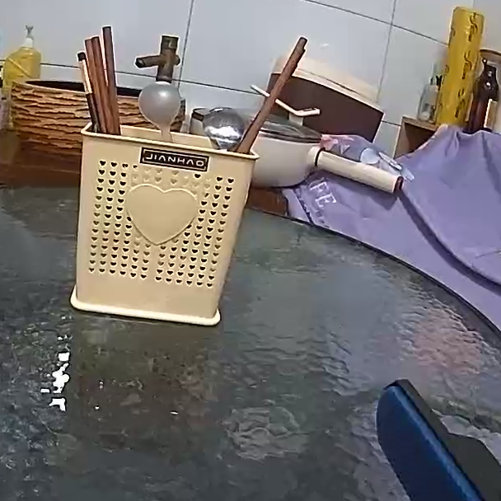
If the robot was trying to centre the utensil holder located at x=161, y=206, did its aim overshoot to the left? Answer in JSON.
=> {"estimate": "no"}
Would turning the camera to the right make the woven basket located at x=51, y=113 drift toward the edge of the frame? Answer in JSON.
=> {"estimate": "yes"}
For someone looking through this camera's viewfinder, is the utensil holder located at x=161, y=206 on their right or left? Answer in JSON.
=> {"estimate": "left"}
